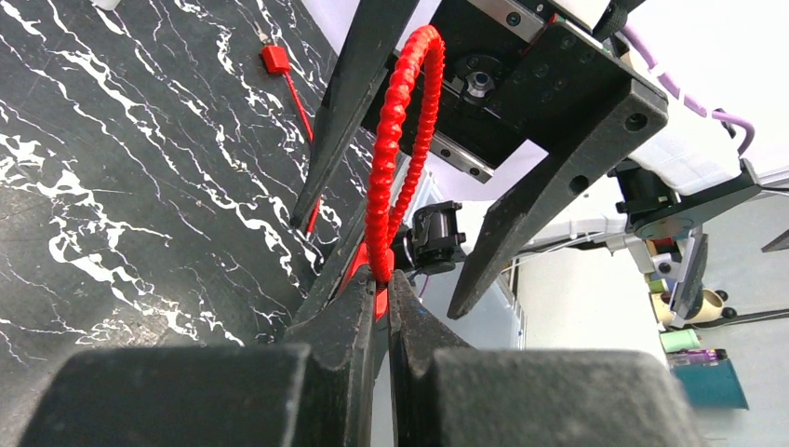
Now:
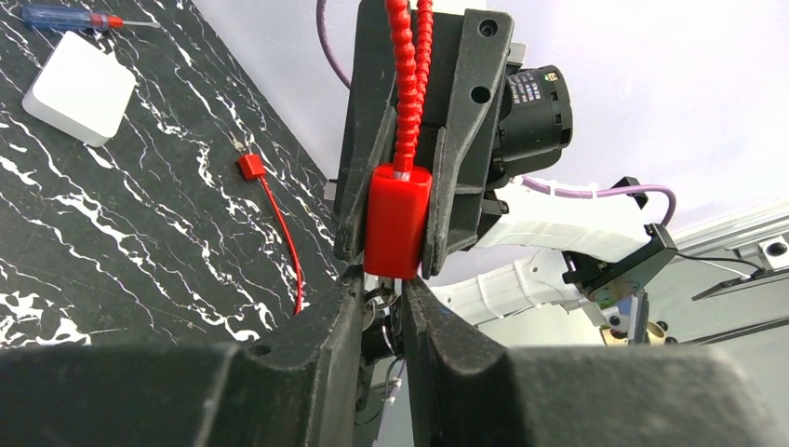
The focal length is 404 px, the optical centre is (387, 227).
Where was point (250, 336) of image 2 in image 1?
[262, 227]
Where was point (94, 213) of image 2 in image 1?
[101, 76]
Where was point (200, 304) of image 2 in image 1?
[211, 185]
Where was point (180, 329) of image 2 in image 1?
[188, 205]
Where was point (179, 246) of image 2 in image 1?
[191, 125]
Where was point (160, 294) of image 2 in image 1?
[168, 168]
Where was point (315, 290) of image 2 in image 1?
[337, 196]
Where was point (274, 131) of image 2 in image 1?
[304, 30]
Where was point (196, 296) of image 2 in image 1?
[207, 177]
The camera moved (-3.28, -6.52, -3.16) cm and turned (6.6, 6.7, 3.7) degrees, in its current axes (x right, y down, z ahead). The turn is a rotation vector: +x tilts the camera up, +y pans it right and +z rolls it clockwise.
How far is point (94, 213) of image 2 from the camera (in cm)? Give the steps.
In image 1: (101, 76)
Lens distortion: small
Without the rotation = (101, 76) rotated by (-6.6, -6.7, -3.7) degrees = (27, 136)
Parallax in y = 136 - 213 = -77 px
Pixels from centre = 136 - 227 = -91 px
Depth = (focal length · move down - pixels from centre · move ahead) / parallax = (404 · (-6.52) - (-91) · (-3.16)) / (-77) = (-2634.08 - 287.56) / (-77) = -2921.64 / (-77) = 37.9 cm
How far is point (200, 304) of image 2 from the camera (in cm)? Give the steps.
In image 1: (211, 185)
Lens distortion: small
Without the rotation = (211, 185) rotated by (-6.6, -6.7, -3.7) degrees = (151, 244)
Parallax in y = 244 - 304 = -60 px
Pixels from centre = 244 - 227 = 17 px
Depth = (focal length · move down - pixels from centre · move ahead) / parallax = (404 · (-6.52) - 17 · (-3.16)) / (-60) = (-2634.08 - (-53.72)) / (-60) = -2580.36 / (-60) = 43.0 cm
